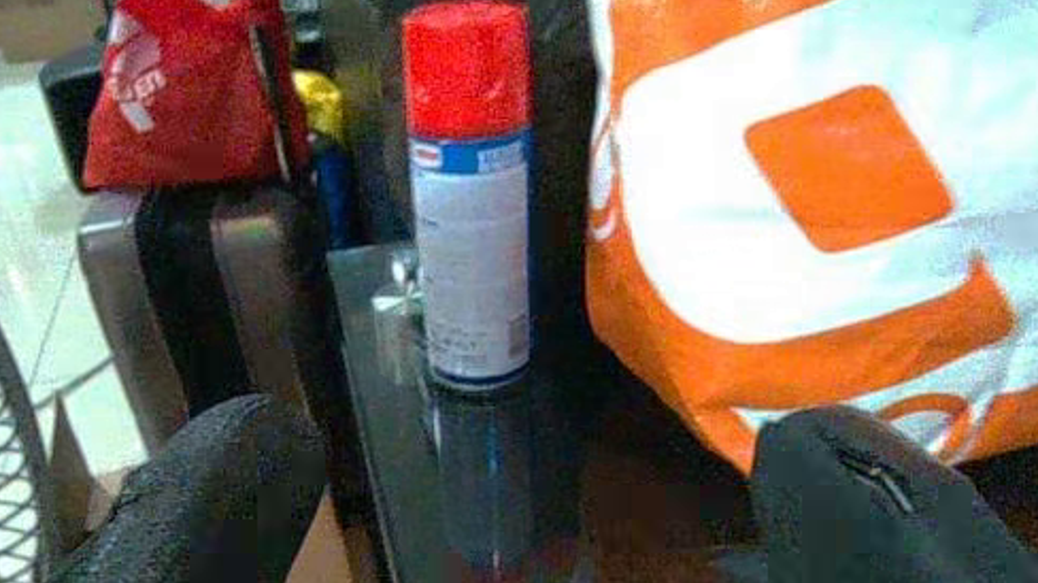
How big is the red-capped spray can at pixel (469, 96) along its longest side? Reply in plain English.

Best guess, 18.6 cm.

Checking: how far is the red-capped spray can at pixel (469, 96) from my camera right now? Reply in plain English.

36.2 cm.

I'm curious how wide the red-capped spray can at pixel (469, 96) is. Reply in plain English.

Maybe 5.4 cm.

